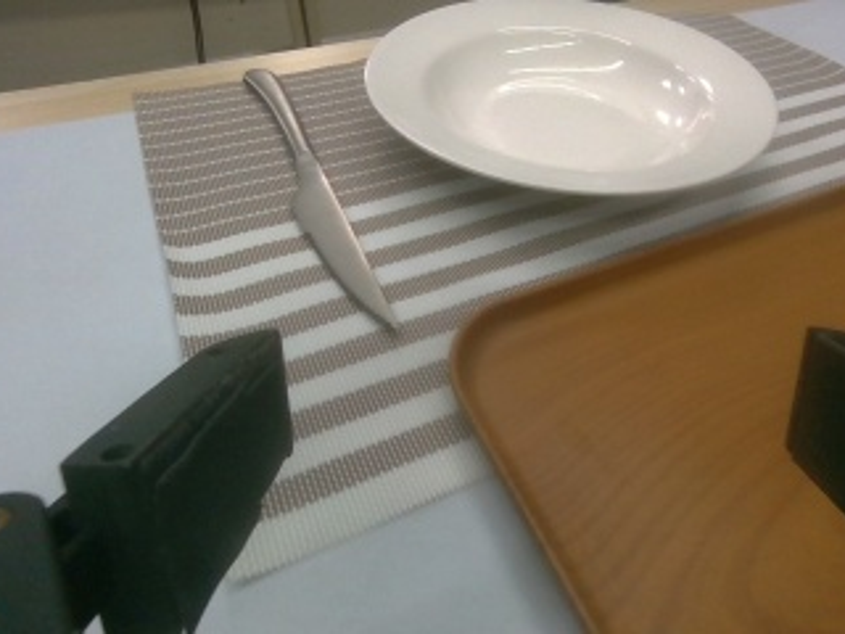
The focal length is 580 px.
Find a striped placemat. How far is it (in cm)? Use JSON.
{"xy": [468, 239], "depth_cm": 25.8}
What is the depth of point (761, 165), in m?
0.312
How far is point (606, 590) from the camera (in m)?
0.159
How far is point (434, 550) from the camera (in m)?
0.167
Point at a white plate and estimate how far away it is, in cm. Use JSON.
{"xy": [579, 99], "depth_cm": 33.7}
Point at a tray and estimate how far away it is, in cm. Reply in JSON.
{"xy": [624, 371], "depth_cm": 20.9}
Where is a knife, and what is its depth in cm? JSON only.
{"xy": [318, 210], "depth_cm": 26.1}
